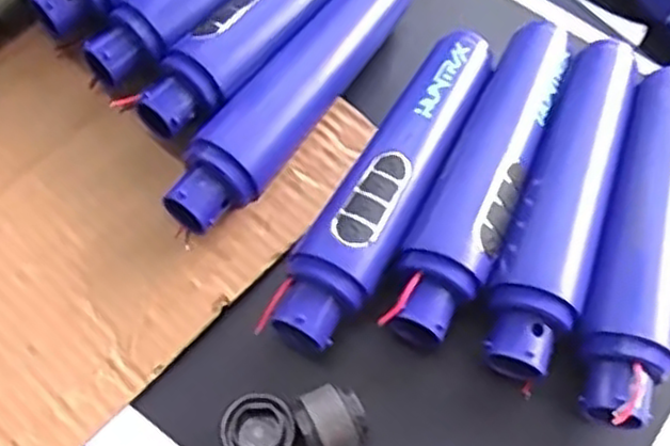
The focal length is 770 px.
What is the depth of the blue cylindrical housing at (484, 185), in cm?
36.1
